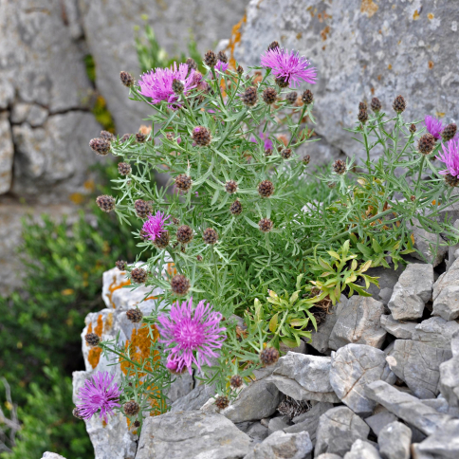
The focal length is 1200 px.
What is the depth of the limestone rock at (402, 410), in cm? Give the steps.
Edges: (366, 386), (441, 425)
True span ≈ 5.8 cm
Span in the image = sqrt((441 - 366)^2 + (425 - 386)^2) = 85 px
Depth = focal length * true span / span in the image = 1200 * 5.8 / 85 = 81.9 cm
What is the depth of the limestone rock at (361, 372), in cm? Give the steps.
Edges: (362, 344), (362, 413)
True span ≈ 5.0 cm
Span in the image = 413 - 344 = 69 px
Depth = focal length * true span / span in the image = 1200 * 5.0 / 69 = 87.0 cm
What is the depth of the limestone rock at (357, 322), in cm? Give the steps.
Edges: (330, 334), (386, 334)
True span ≈ 4.3 cm
Span in the image = 386 - 330 = 56 px
Depth = focal length * true span / span in the image = 1200 * 4.3 / 56 = 92.1 cm
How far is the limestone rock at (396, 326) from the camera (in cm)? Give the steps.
Edges: (380, 321), (414, 331)
True span ≈ 2.7 cm
Span in the image = sqrt((414 - 380)^2 + (331 - 321)^2) = 35 px
Depth = focal length * true span / span in the image = 1200 * 2.7 / 35 = 92.6 cm
